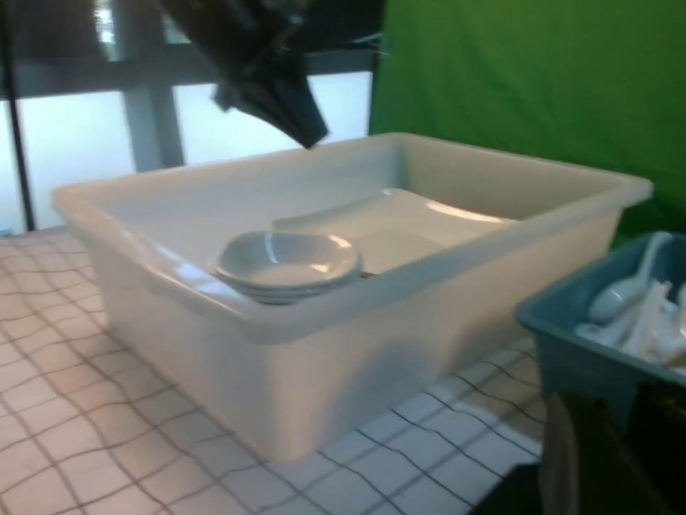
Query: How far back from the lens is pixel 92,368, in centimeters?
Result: About 64.2 cm
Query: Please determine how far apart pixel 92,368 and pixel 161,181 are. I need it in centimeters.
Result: About 21.7 cm
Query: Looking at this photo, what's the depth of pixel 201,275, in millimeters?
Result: About 477 mm
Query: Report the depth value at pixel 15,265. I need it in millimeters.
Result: About 900 mm
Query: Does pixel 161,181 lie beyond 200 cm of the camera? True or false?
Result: False
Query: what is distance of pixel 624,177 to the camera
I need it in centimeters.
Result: About 71.4 cm
